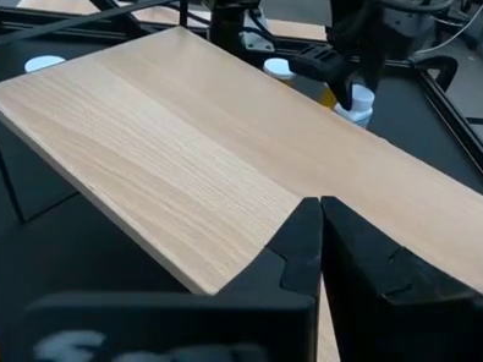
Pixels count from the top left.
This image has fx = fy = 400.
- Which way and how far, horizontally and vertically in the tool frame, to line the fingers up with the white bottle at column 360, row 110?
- Right 9.2 centimeters / down 8.3 centimeters.
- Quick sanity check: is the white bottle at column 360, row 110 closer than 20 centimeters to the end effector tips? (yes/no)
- No.
